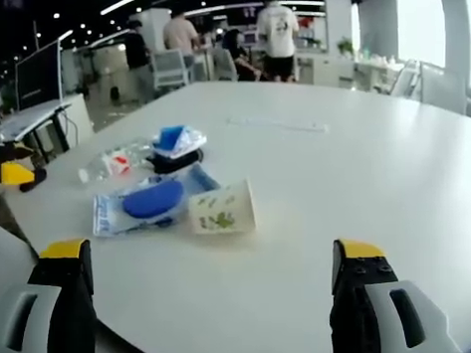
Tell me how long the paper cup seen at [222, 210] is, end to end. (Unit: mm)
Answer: Estimated 79 millimeters.
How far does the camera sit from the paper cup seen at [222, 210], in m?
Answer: Close to 0.248 meters.
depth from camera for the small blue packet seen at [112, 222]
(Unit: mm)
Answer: Depth: 298 millimeters.
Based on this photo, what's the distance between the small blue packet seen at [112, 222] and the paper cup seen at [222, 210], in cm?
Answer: My estimate is 18.4 centimeters.
